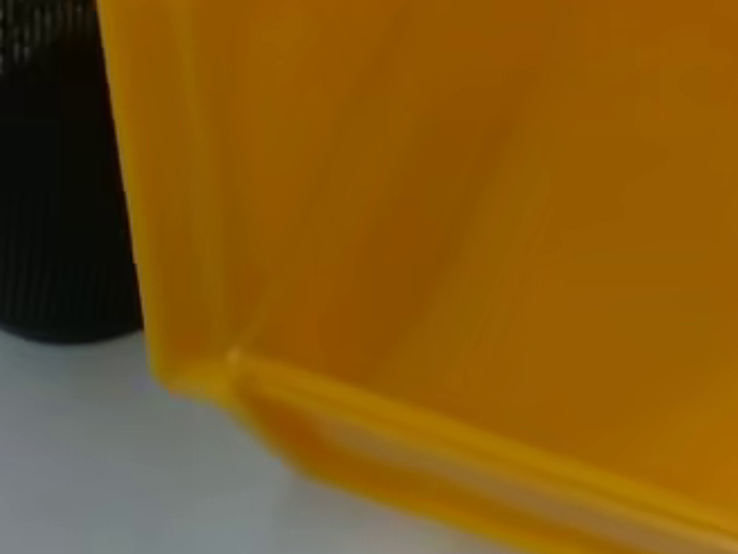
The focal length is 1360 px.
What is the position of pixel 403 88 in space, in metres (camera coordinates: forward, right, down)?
(0.249, 0.006, -0.034)

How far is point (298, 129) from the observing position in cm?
21.9

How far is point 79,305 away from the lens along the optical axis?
288 millimetres

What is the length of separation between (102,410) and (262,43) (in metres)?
0.116

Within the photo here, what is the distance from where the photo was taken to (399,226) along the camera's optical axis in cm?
26.2

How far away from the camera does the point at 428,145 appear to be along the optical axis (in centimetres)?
26.5

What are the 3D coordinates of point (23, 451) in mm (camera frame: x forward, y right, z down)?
(292, -73, 37)

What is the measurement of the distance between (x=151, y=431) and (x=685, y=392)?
0.363 ft

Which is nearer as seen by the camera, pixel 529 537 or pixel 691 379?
pixel 529 537

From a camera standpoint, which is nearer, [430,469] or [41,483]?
[430,469]

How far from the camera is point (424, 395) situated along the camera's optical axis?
274mm

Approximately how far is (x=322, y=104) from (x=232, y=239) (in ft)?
0.096

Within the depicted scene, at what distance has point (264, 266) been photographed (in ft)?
0.723

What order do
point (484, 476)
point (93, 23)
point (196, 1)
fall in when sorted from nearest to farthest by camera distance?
point (196, 1)
point (484, 476)
point (93, 23)

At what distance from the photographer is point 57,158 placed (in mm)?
251

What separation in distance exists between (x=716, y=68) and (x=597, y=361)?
74mm

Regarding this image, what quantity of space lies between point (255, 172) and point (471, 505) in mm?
67

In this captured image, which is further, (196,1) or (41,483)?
(41,483)

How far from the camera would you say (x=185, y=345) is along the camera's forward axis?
0.712 feet

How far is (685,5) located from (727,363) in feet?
0.291

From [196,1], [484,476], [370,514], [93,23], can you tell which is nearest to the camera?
[196,1]

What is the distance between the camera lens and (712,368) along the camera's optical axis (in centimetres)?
26.3

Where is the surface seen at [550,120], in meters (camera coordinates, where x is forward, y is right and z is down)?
(0.299, 0.040, -0.034)
